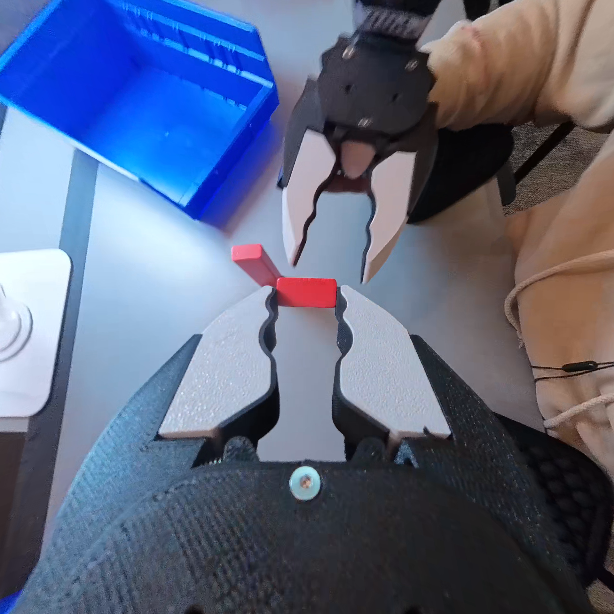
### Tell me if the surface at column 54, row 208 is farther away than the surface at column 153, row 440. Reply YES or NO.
YES

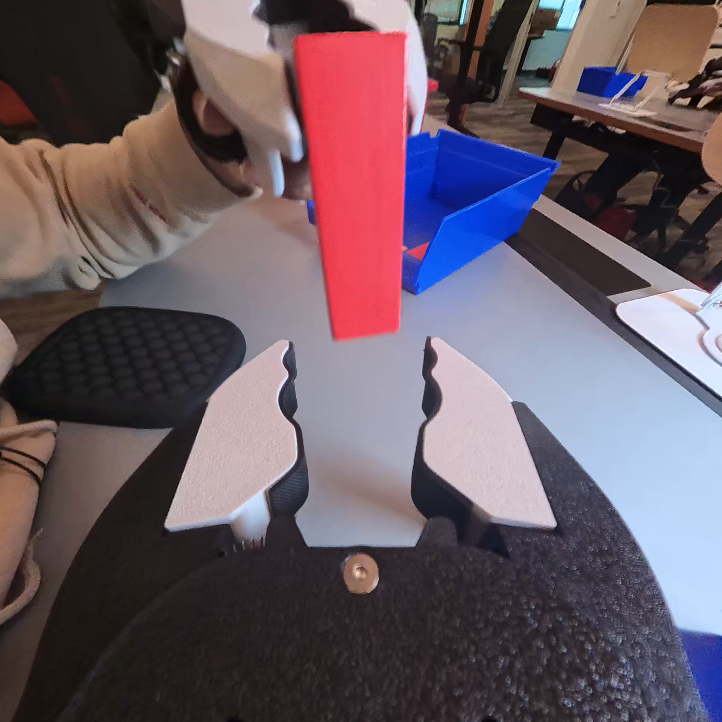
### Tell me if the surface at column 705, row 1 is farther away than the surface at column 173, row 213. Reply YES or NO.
YES

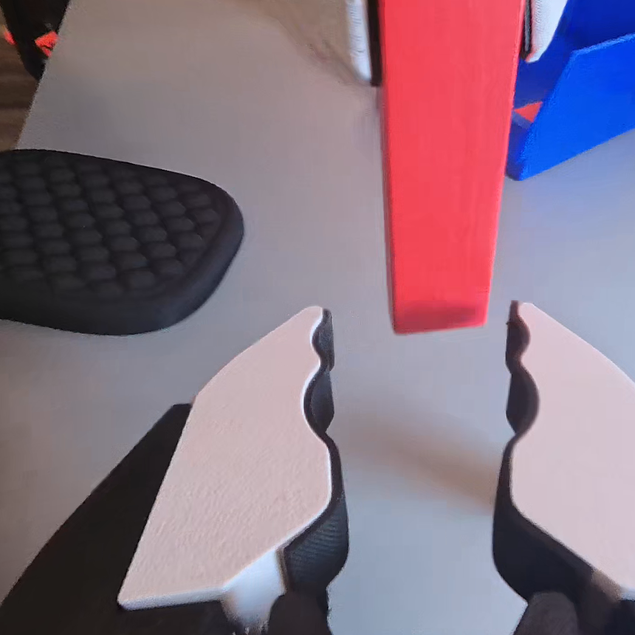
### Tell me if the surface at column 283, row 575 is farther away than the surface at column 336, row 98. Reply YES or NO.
NO

